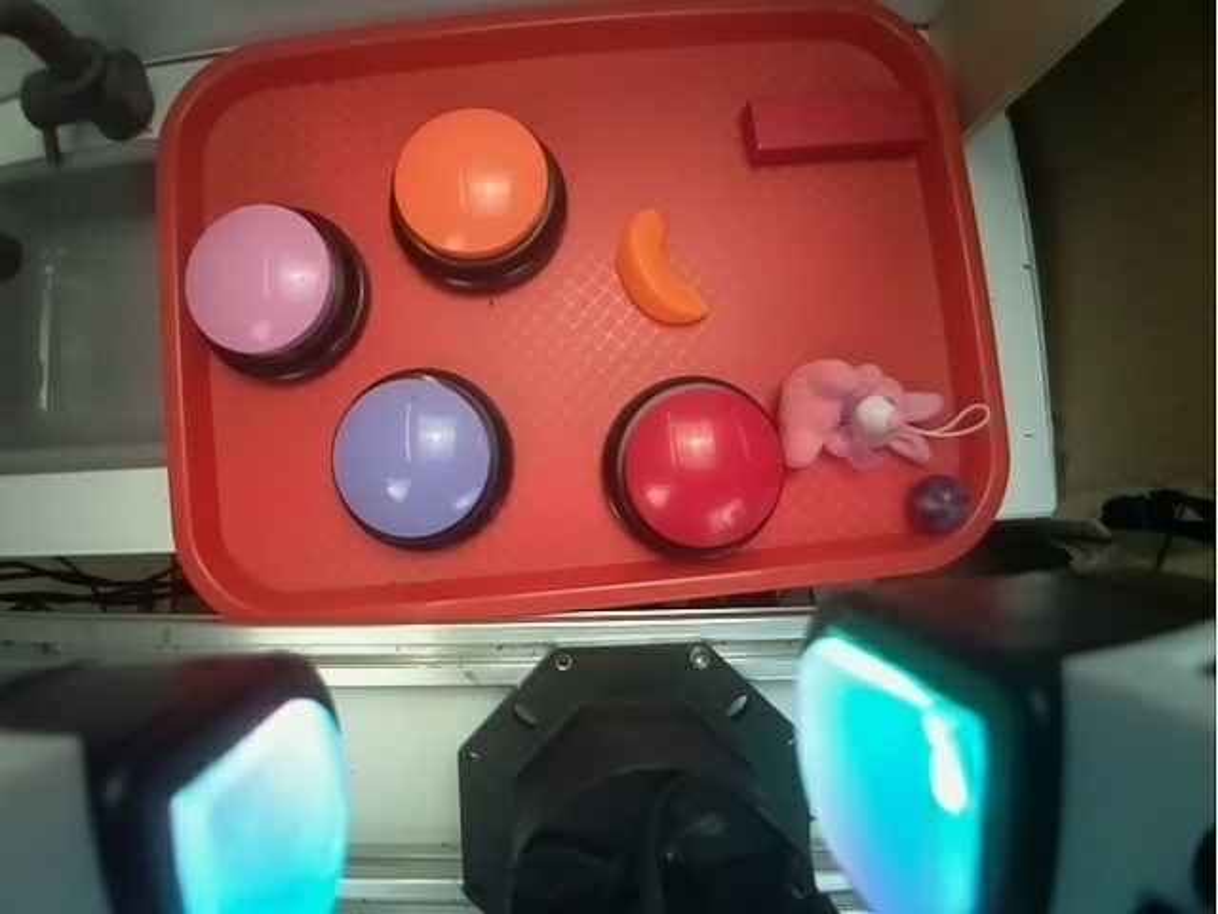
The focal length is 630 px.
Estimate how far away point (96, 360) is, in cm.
32.4
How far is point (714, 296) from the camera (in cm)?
31.3
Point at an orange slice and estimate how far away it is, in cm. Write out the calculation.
Pixel: (663, 271)
Opposite edges: (629, 225), (680, 325)
Size in the image = sqrt((680 - 629)**2 + (325 - 225)**2) = 112 px
True size ~ 5.5 cm
Depth = focal length * true size / size in the image = 630 * 5.5 / 112 = 30.9 cm
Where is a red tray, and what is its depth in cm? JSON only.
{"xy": [571, 572], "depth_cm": 30.7}
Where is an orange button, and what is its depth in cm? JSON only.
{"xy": [472, 183], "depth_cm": 28.2}
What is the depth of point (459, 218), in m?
0.283
